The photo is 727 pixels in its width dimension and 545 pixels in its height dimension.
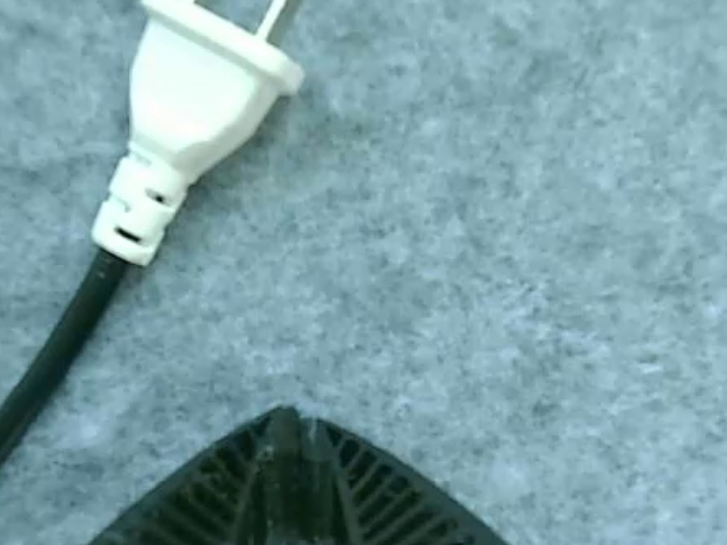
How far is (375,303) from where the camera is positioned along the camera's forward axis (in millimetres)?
120

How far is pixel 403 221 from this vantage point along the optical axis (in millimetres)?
120

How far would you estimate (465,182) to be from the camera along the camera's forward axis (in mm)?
121

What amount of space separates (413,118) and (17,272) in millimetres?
68

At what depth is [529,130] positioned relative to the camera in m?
0.121

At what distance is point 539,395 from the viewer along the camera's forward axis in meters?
0.120

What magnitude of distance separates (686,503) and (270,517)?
6.7 centimetres

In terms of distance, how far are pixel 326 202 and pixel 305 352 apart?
0.081ft

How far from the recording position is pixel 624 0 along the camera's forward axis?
123 mm

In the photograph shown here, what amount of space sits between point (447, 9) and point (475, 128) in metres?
0.020

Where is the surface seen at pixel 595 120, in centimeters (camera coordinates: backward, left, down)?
(-12.2, -3.8, -2.5)

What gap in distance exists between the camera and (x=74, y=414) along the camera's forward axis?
0.118 m

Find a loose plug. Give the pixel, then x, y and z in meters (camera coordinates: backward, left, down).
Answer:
(202, 71), at (-0.108, 0.023, -0.029)

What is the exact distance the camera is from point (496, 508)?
0.119 metres

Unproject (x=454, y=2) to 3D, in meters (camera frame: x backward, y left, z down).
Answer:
(-0.122, -0.015, -0.044)
